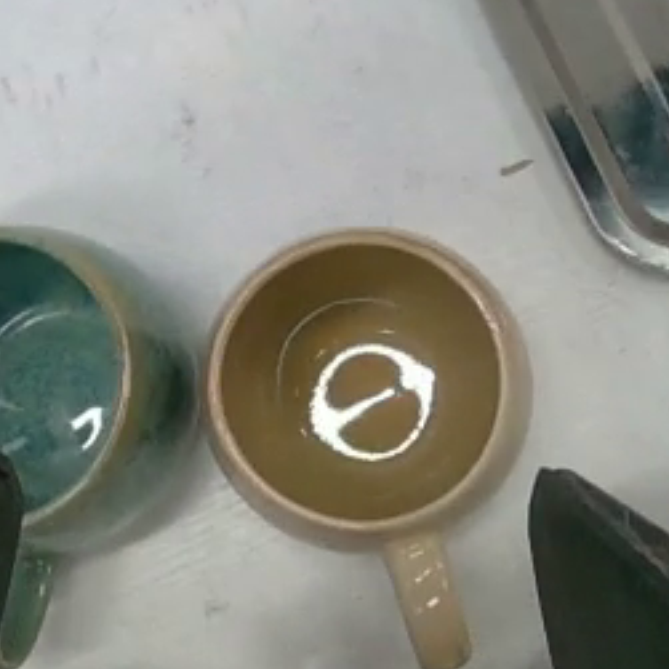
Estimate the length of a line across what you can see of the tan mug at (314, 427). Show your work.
Actual size ~ 8.4 cm
Edge pixels: (209, 402), (501, 473)
Apparent size = sqrt((501 - 209)**2 + (473 - 402)**2) = 301 px
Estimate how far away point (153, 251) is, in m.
0.396
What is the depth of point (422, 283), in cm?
31.8
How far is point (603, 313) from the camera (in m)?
0.375
